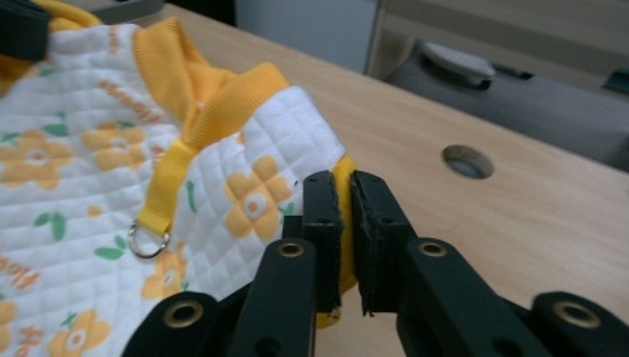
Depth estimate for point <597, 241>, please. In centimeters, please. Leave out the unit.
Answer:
24.9
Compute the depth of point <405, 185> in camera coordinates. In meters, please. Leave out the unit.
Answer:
0.276
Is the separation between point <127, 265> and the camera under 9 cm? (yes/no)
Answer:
No
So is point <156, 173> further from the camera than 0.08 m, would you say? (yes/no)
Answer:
Yes
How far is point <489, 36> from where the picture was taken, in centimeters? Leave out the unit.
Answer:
110.1
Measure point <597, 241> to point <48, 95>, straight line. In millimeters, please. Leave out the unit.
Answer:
375
